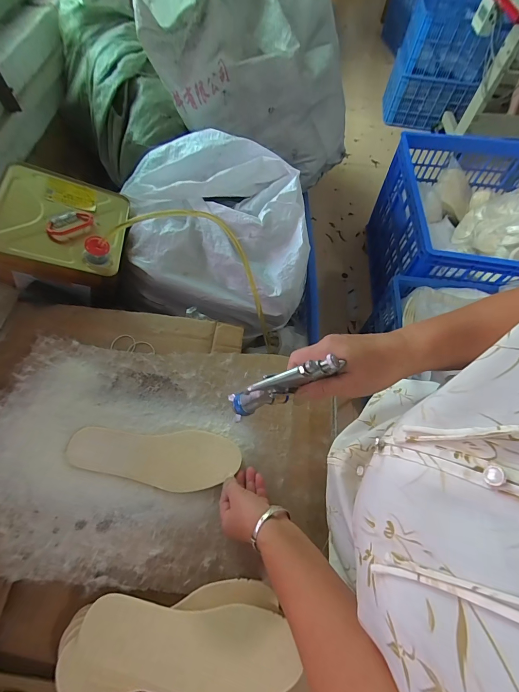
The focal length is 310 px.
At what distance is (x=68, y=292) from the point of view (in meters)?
0.680

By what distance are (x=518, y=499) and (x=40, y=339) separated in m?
0.684

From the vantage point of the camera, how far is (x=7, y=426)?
497 millimetres

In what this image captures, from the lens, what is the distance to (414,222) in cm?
116.8

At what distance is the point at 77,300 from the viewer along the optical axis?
69.7cm

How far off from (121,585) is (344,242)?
1717mm

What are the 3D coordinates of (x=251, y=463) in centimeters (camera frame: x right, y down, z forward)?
(-1.3, 19.6, 51.7)

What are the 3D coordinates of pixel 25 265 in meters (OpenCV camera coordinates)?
(-0.454, -0.156, 0.602)

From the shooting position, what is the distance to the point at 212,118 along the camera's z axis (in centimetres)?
87.3

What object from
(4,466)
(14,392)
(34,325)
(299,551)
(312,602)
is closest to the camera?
(312,602)

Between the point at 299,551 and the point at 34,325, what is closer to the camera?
the point at 299,551

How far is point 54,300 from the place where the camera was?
0.673 metres

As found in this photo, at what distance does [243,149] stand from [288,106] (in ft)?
1.025

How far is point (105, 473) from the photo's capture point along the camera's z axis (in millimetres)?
479

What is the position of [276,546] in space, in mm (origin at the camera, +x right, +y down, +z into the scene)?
(19, 229, 354)

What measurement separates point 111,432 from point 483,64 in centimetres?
281.0

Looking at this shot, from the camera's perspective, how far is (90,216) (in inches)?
26.99

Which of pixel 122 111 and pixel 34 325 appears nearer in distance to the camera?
pixel 34 325

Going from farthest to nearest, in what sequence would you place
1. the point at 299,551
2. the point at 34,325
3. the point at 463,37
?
the point at 463,37, the point at 34,325, the point at 299,551

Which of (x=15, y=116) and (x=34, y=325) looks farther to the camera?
(x=15, y=116)

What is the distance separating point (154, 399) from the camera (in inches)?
21.50

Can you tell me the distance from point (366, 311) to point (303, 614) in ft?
4.633

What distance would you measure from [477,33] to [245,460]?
8.483ft
